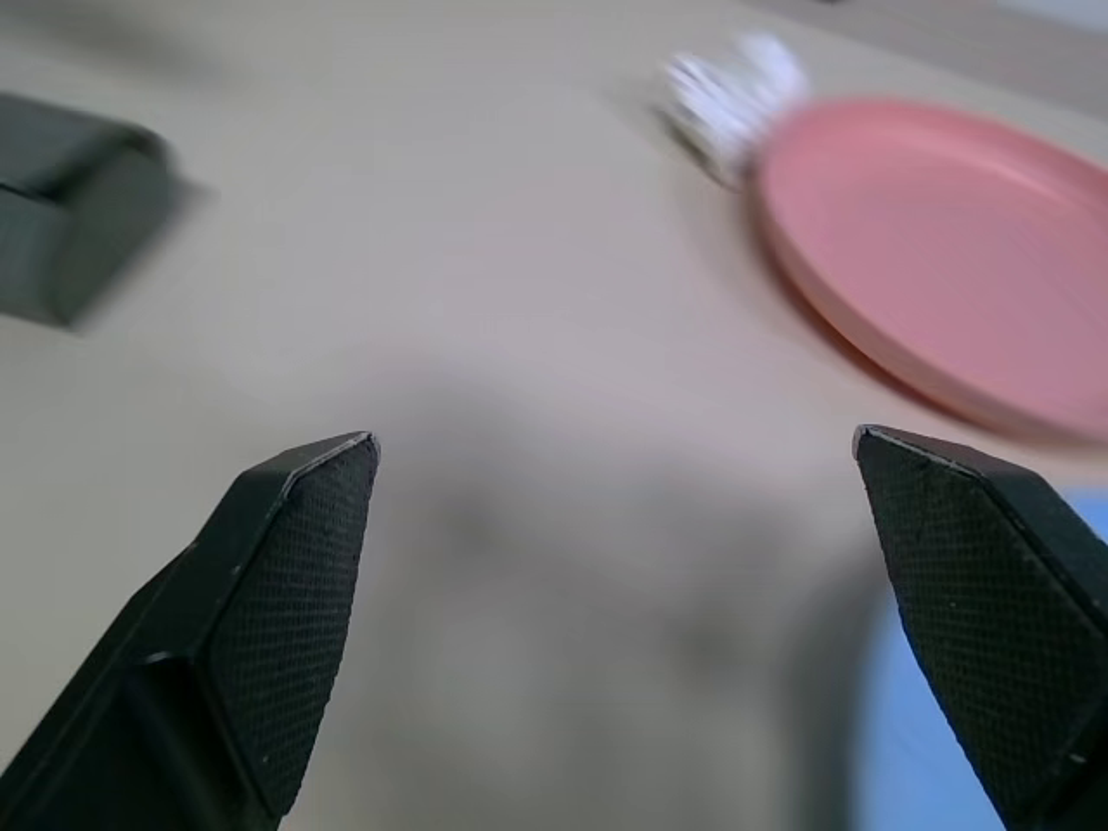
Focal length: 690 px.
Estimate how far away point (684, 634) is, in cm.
15.9
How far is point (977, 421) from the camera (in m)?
0.220
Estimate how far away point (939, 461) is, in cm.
8.1
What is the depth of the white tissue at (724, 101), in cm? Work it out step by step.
Real size ≈ 5.2 cm
Edge pixels: (687, 139), (782, 44)
Size in pixels = √((782 − 687)² + (139 − 44)²) = 134 px
Depth = focal length × real size / size in pixels = 690 × 5.2 / 134 = 26.8 cm
